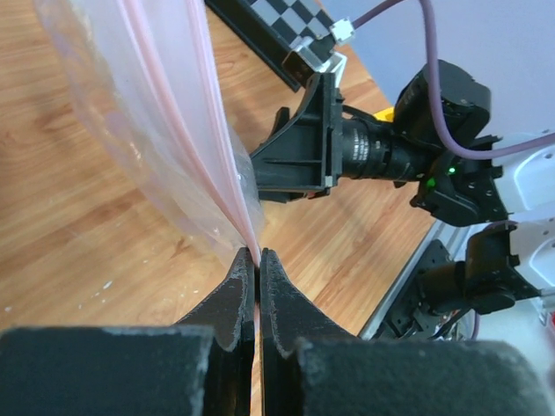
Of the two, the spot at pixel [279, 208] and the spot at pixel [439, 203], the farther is the spot at pixel [279, 208].
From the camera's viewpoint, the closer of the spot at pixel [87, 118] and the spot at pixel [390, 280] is the spot at pixel [87, 118].
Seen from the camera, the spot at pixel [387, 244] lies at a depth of 0.55 metres.
